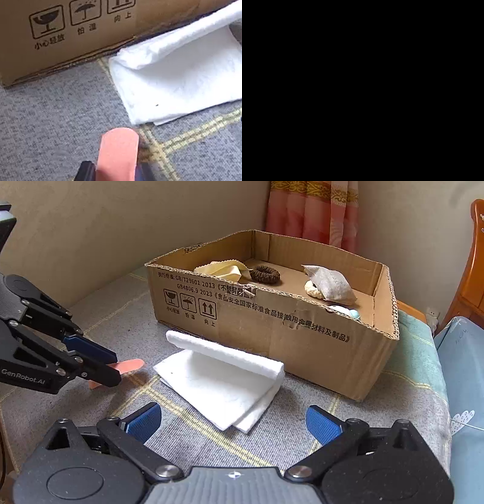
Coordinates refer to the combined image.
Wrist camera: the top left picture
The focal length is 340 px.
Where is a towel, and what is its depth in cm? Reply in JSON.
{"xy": [188, 70], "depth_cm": 21.7}
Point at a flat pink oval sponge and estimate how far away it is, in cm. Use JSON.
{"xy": [114, 166], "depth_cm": 15.8}
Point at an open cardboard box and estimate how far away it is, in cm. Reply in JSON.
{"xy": [129, 8], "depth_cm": 21.1}
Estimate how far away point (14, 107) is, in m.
0.204
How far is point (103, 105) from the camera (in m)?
0.207
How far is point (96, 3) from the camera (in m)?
0.195
